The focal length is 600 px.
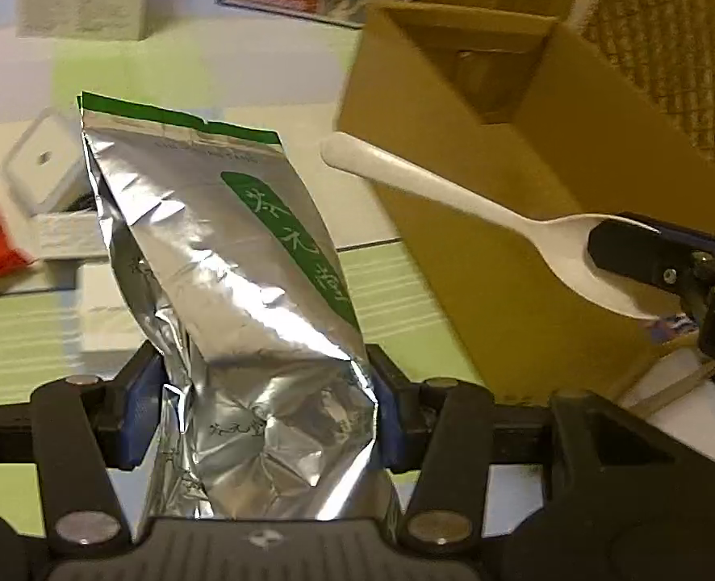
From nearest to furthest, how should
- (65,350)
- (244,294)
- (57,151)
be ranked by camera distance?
(244,294)
(65,350)
(57,151)

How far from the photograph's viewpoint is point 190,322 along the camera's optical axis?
0.424ft

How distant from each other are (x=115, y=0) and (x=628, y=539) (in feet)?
1.875

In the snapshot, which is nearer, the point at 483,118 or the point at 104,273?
the point at 104,273

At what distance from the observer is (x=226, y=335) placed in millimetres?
130

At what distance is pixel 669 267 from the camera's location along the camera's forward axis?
0.646 ft

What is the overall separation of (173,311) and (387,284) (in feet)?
0.959

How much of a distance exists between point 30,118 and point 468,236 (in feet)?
1.134

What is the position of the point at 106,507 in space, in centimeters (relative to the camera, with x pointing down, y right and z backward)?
(2.7, -2.9, -6.5)

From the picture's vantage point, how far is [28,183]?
34.2cm

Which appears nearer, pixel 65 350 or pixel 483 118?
pixel 65 350

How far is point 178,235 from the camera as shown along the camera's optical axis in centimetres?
13.7

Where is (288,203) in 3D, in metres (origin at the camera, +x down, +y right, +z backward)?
(-0.023, -0.018, -0.159)

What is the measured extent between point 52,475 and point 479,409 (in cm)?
6.8

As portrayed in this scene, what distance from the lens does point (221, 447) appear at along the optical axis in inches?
4.97

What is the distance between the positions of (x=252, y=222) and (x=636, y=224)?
144 millimetres

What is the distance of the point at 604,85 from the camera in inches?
18.87

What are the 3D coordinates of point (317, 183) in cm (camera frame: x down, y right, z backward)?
(-8.2, -3.0, -46.0)

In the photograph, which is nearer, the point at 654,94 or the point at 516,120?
the point at 516,120

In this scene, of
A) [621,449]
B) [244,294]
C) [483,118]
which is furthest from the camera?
[483,118]

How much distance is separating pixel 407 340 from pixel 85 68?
366 millimetres

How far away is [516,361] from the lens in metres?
0.345

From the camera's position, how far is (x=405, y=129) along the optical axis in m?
0.408
